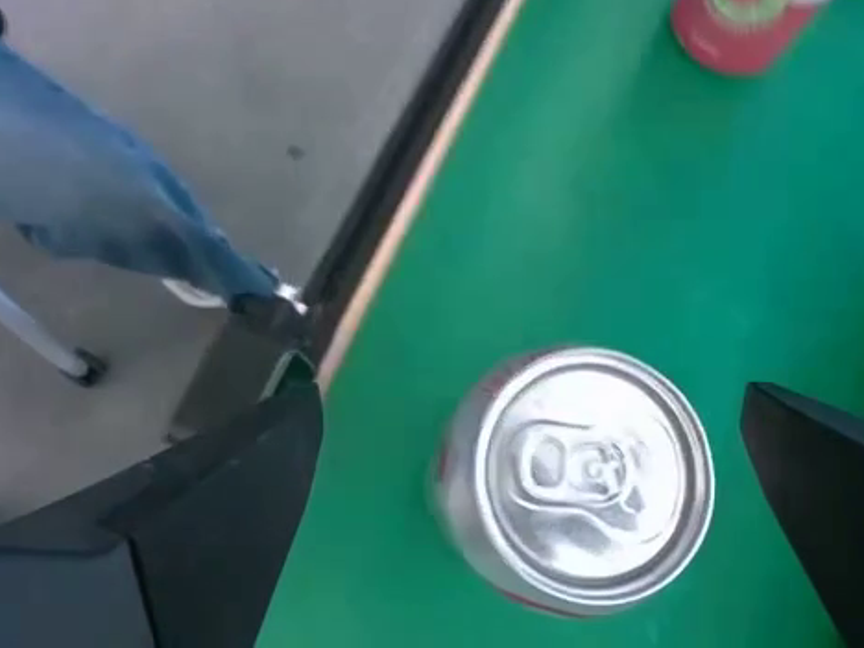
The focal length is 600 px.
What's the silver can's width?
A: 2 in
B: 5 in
A
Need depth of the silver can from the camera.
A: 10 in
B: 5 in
B
